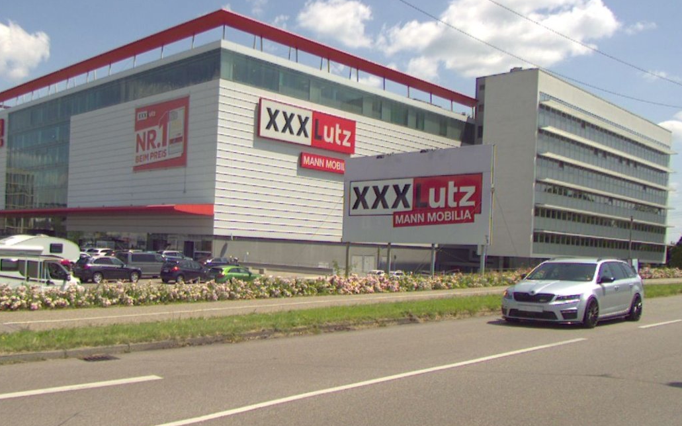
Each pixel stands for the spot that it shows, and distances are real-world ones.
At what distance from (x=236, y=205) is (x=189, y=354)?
66.7 meters

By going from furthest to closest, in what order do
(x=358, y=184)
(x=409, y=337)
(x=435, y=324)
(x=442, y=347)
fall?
(x=358, y=184) → (x=435, y=324) → (x=409, y=337) → (x=442, y=347)

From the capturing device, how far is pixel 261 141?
78.3 m

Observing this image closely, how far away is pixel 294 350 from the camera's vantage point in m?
9.86

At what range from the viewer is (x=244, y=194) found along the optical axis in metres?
76.1

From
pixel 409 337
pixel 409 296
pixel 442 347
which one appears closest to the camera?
pixel 442 347

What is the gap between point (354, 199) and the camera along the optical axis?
34.4m

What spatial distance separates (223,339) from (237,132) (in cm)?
6629

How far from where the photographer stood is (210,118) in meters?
73.9

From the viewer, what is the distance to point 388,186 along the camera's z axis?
109ft

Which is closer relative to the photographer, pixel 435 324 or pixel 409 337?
pixel 409 337

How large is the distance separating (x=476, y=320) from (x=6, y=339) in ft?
33.0

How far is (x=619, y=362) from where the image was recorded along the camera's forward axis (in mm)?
9607

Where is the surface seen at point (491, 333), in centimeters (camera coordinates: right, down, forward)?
(269, 213, 1267)

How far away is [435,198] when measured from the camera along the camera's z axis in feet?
103

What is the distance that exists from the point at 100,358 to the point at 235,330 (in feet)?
8.88

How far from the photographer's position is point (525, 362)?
9.38m

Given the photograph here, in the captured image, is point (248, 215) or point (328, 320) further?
point (248, 215)

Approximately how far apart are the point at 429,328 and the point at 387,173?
20.4 metres

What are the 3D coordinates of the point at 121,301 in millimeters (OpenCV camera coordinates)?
(-5218, 2026, 15024)

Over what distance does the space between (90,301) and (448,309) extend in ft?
27.6

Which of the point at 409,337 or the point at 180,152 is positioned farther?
the point at 180,152

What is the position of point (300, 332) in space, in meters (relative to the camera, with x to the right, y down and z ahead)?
(-0.74, 2.09, 11.94)
